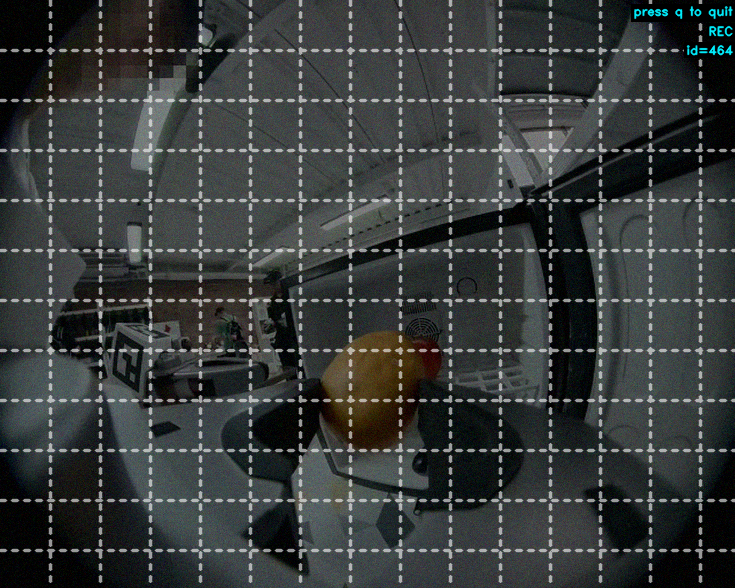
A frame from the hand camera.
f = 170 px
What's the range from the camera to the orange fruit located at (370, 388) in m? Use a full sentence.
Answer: Measured from the camera, the orange fruit located at (370, 388) is 0.08 m away.
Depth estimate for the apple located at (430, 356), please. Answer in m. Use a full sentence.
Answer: The apple located at (430, 356) appears at a camera distance of 0.23 m.
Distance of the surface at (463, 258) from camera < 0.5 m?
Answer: yes
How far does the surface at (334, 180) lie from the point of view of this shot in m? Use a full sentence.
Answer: The surface at (334, 180) lies at roughly 2.13 m from the camera.
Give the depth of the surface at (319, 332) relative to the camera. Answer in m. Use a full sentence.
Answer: The z-distance from the camera to the surface at (319, 332) is 0.34 m.
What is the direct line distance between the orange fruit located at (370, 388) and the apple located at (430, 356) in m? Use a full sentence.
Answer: The straight-line distance between the orange fruit located at (370, 388) and the apple located at (430, 356) is 0.18 m.
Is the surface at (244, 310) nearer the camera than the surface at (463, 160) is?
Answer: no
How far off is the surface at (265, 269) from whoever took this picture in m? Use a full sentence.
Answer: The depth of the surface at (265, 269) is 4.42 m.
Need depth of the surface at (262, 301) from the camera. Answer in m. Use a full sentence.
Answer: The depth of the surface at (262, 301) is 4.31 m.
